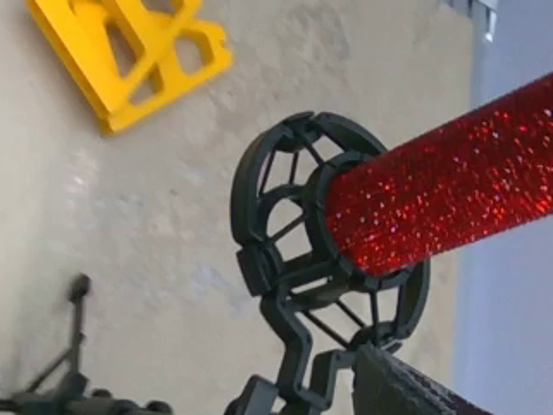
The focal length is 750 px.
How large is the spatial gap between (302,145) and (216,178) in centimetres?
30.9

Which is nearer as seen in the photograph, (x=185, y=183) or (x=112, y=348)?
(x=112, y=348)

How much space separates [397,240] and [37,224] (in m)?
0.31

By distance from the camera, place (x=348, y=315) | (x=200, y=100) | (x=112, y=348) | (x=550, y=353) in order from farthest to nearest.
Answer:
(x=550, y=353)
(x=200, y=100)
(x=112, y=348)
(x=348, y=315)

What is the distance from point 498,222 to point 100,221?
13.45 inches

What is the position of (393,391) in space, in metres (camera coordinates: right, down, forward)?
(0.020, 0.032, 0.131)

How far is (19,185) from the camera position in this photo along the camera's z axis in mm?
489

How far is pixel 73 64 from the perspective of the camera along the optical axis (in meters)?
0.50

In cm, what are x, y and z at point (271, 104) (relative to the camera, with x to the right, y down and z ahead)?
(-0.6, -8.5, 64.0)

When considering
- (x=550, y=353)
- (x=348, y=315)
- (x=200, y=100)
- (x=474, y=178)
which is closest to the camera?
(x=474, y=178)

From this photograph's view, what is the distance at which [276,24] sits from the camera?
65.9 cm

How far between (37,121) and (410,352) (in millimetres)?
390

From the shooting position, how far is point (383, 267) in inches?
10.37

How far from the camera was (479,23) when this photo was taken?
2.782 feet

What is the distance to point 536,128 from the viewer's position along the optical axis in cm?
22.2

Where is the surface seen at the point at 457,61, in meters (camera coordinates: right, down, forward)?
(0.180, -0.147, 0.805)

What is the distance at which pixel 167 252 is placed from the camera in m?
0.55

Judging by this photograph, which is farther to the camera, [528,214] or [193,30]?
[193,30]

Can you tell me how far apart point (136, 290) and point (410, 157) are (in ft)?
1.06

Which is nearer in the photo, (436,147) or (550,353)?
(436,147)

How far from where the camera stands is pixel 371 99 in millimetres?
715

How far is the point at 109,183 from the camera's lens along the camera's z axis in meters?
0.53
